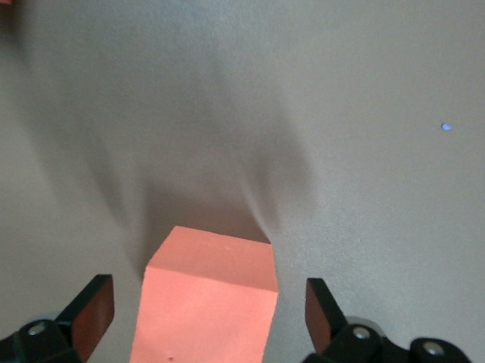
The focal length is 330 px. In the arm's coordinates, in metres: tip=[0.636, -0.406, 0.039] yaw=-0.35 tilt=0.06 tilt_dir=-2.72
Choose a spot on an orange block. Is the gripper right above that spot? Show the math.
Orange block: pixel (207, 302)
Where the gripper would land: (210, 294)
Offset right in the image ≈ 0.001 m
Offset up in the image ≈ 0.004 m
Image right, in the arm's axes = (cos(yaw), sin(yaw)) = (cos(-0.35), sin(-0.35)) = (0.939, -0.343)
Image up, in the arm's axes = (-sin(yaw), cos(yaw)) = (0.343, 0.939)
Move = offset right × image right + offset up × image up = 0.001 × (0.939, -0.343) + 0.004 × (0.343, 0.939) = (0.002, 0.003) m
Goal = tip + move = (0.636, -0.406) + (0.002, 0.003) = (0.638, -0.403) m
Length of the move = √(0.002² + 0.003²) = 0.004 m
Lined up (within 0.02 m)? 0.004 < 0.02, so yes
